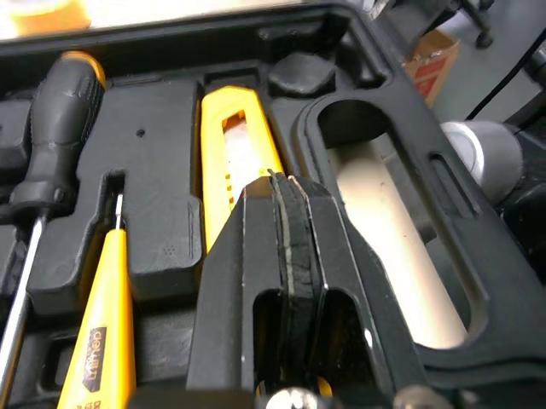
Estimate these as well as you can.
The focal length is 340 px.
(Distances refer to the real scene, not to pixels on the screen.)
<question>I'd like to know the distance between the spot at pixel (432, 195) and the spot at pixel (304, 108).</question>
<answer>0.053 m</answer>
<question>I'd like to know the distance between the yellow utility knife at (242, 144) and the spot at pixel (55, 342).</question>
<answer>0.086 m</answer>
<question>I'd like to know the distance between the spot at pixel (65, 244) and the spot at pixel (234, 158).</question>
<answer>0.060 m</answer>
